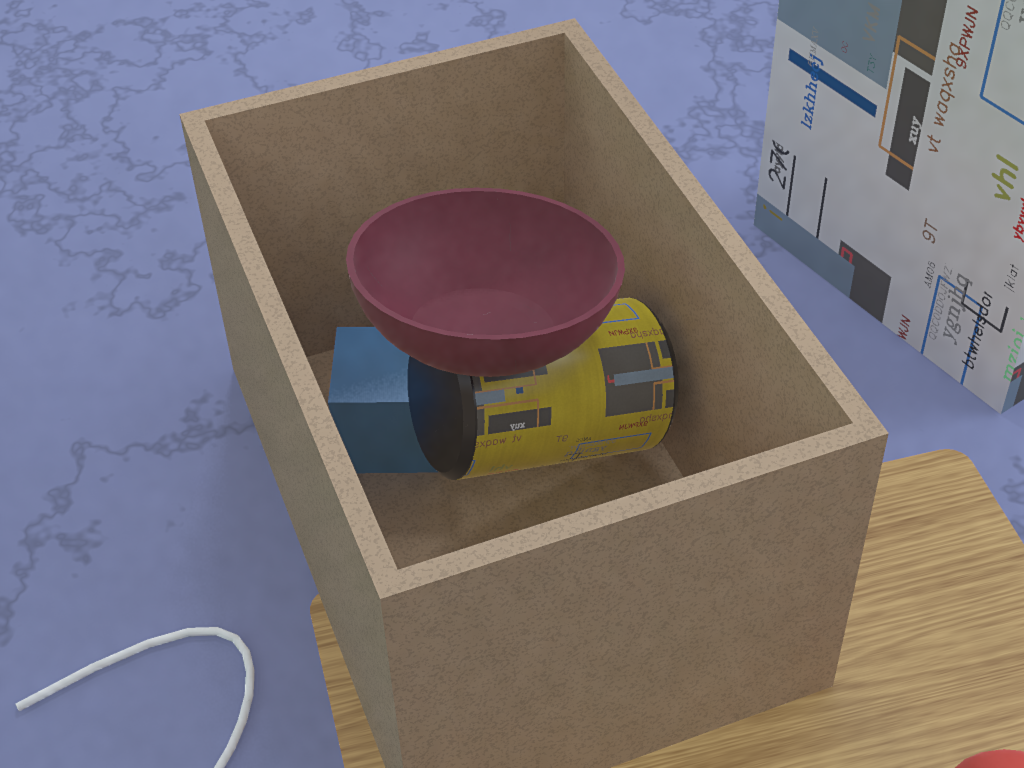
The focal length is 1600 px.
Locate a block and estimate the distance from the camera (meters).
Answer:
(373,403), 0.773 meters

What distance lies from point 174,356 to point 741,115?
0.39 m

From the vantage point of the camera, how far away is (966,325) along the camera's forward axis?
823 mm

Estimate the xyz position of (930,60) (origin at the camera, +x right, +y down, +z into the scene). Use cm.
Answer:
(19.9, -15.4, 75.9)

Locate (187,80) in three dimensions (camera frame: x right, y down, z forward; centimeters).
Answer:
(-21.4, -20.0, 105.5)

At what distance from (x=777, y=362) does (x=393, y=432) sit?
0.22 m

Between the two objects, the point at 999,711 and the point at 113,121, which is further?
the point at 113,121

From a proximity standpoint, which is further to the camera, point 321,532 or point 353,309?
point 353,309

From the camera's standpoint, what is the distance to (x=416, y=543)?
77.8 cm

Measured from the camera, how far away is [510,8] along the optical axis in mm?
1106

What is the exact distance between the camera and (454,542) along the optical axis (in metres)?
0.78

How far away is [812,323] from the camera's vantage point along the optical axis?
0.88 m

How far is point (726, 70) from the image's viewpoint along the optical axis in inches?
41.33

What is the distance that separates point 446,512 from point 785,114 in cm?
28.8

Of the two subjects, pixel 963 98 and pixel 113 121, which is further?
pixel 113 121

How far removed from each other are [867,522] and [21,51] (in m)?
0.71

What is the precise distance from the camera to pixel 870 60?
2.604ft

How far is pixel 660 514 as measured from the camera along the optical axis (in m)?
0.58
